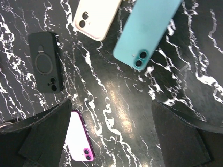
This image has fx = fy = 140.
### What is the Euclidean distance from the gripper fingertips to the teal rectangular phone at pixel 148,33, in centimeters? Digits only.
16.8

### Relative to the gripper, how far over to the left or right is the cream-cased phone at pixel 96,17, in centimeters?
left by 3.1

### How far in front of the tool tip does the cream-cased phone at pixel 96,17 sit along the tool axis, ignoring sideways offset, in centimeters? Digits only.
20.2

